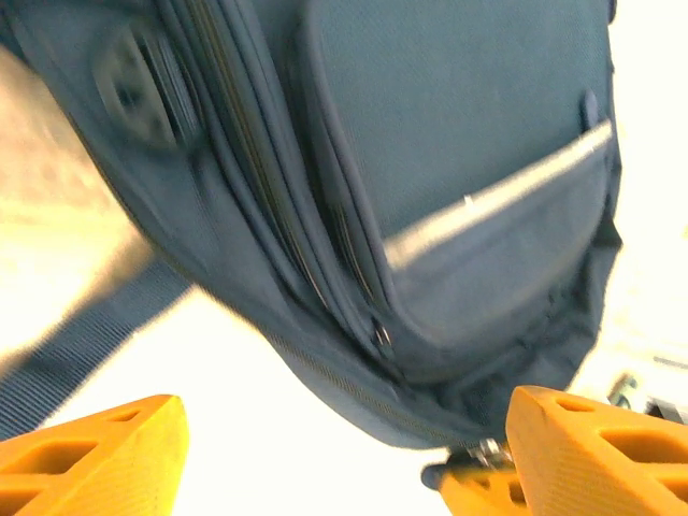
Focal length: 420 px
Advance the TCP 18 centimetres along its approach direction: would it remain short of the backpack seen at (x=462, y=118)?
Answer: nope
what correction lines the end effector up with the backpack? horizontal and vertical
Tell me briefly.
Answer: The offset is 5.4 centimetres right and 4.3 centimetres up.
